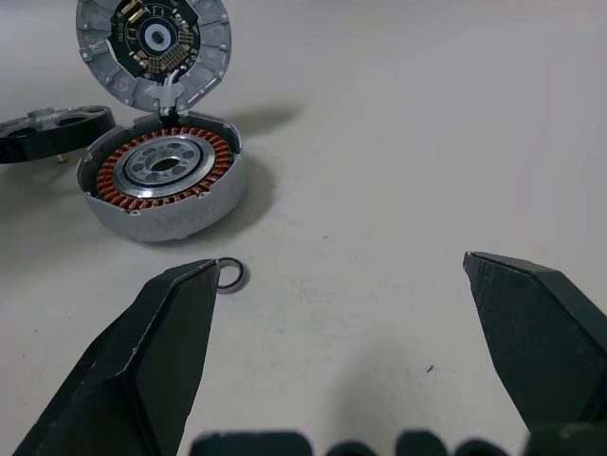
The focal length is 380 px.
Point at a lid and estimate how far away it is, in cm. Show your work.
Location: (158, 52)
Edges: (82, 57), (229, 57)
Size in pixels = 229 - 82 = 147 px
Real size ~ 8.8 cm
Depth = focal length * real size / size in pixels = 380 * 8.8 / 147 = 22.7 cm
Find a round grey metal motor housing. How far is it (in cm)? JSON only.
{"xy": [175, 220], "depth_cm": 19.1}
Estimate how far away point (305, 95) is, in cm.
30.0
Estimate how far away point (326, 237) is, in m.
0.201
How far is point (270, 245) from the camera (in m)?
0.200
